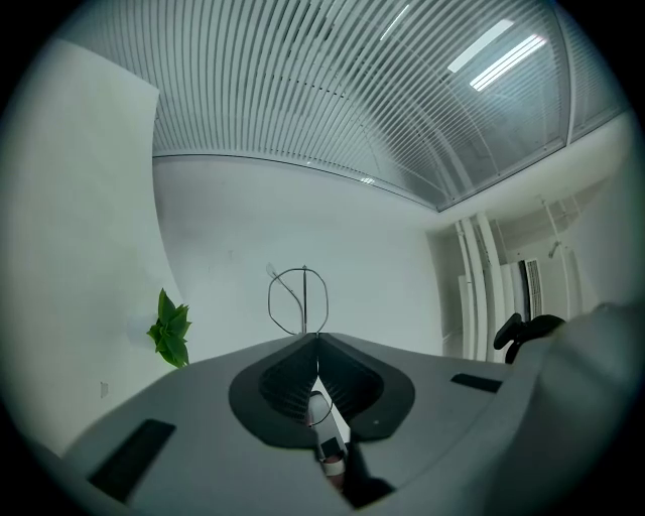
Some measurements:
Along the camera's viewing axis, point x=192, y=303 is 509 mm out.
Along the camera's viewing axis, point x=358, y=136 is 439 mm out.
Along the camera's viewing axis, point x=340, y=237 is 864 mm out.
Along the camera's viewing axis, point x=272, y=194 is 625 mm out.
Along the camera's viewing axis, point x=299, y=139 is 434 mm out.
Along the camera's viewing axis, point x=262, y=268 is 662 mm out.
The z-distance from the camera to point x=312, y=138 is 437 mm.
